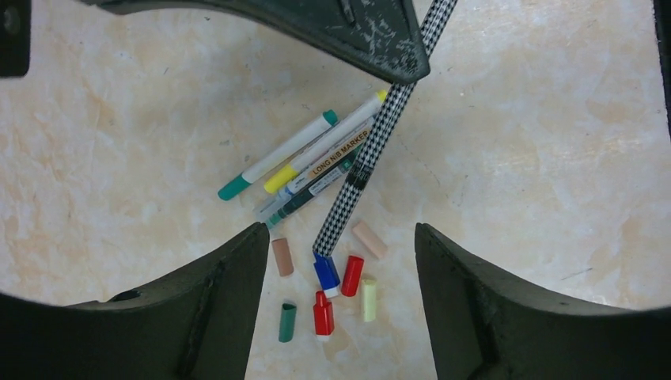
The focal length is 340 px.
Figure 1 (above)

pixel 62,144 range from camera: 360 mm.
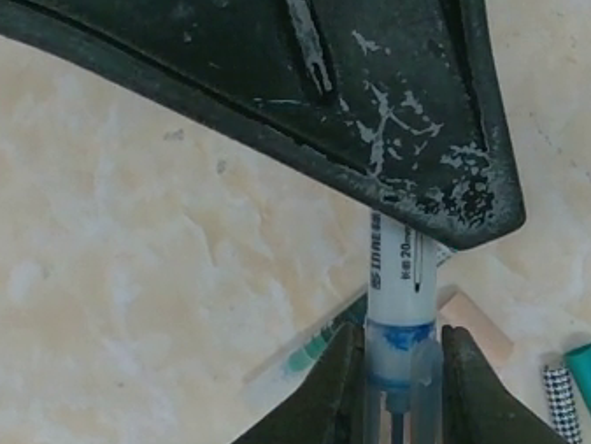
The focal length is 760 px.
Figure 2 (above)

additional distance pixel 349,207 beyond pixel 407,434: 179 mm.
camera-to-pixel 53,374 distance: 379 mm.
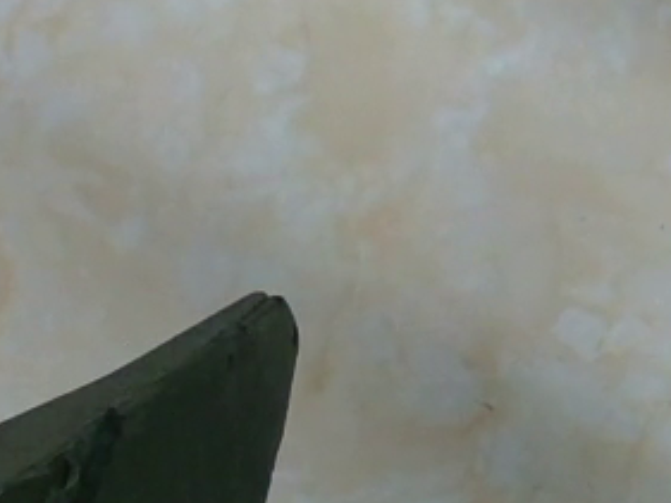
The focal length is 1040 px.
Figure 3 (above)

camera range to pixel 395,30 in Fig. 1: 127 mm.
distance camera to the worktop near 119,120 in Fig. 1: 333 mm.
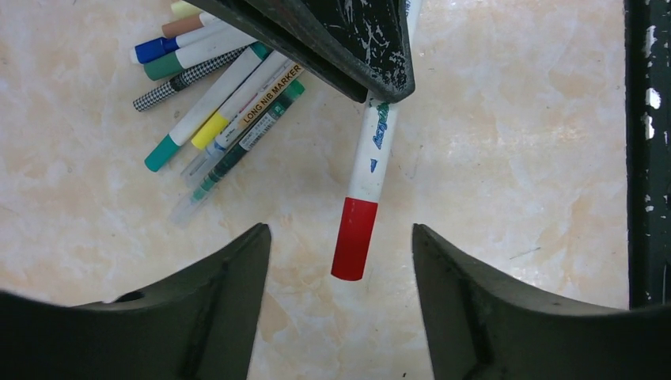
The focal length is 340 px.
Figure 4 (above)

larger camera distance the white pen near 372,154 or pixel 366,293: Pixel 366,293.
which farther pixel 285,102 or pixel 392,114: Pixel 285,102.
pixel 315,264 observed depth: 248 mm.
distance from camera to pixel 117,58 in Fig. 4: 253 mm.
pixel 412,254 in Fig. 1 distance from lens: 258 mm.
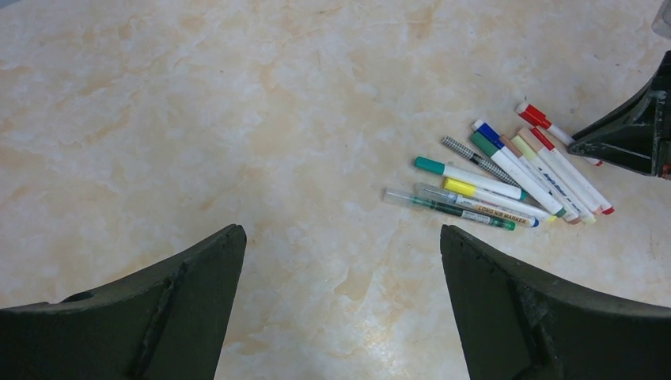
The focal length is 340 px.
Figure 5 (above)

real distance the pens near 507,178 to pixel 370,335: 217 mm.
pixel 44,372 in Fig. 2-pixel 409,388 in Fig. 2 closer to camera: Pixel 409,388 in Fig. 2.
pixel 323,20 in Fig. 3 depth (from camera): 341 mm.
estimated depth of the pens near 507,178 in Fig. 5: 366 mm.
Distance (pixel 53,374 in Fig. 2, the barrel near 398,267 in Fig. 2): 300 mm.
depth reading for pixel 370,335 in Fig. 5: 331 mm.
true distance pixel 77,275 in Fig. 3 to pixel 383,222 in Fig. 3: 120 mm.
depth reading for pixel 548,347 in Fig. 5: 71 mm.
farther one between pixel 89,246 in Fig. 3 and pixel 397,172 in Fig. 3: Pixel 89,246 in Fig. 3.
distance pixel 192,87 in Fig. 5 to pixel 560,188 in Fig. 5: 413 mm.
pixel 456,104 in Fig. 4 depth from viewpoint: 215 mm.
